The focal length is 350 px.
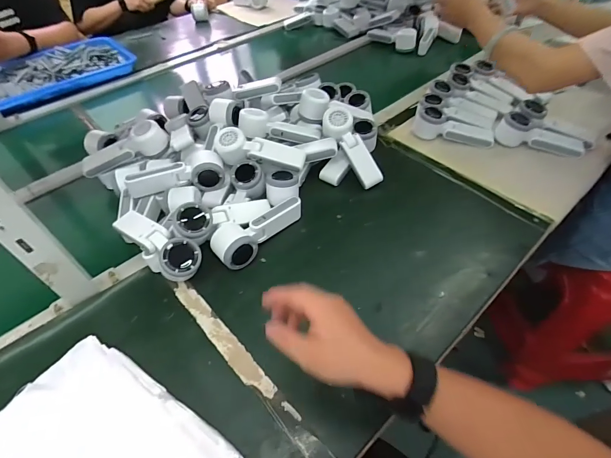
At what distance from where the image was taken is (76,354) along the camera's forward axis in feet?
1.411

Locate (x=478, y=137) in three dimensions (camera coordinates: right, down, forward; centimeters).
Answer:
(36.2, -19.2, 72.7)

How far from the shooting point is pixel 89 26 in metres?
1.360

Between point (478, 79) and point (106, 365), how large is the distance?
93.5 centimetres

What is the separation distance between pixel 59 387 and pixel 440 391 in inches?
16.85

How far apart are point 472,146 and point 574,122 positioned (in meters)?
0.266

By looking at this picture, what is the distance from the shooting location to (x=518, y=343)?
102.4cm

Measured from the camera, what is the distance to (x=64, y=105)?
3.061ft

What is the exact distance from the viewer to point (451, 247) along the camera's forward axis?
658 millimetres

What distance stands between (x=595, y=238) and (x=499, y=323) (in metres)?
0.429

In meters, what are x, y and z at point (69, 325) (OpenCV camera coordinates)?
(-0.330, 0.134, 0.485)

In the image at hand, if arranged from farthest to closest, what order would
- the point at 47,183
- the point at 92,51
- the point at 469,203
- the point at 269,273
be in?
the point at 92,51
the point at 47,183
the point at 469,203
the point at 269,273

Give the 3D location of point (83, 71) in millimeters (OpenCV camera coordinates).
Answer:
(-651, -462, 1019)

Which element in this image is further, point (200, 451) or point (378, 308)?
point (378, 308)

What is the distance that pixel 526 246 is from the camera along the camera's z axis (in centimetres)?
55.8

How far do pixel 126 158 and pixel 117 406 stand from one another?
460 millimetres

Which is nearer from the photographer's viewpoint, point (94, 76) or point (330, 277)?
point (330, 277)

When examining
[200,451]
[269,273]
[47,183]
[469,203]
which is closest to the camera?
[200,451]

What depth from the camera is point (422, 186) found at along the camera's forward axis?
719 mm

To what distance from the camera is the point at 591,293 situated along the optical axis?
79.7cm

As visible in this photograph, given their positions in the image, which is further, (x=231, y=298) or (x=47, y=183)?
(x=47, y=183)

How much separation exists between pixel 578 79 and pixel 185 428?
766 mm

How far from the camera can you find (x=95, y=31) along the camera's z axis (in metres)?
1.374
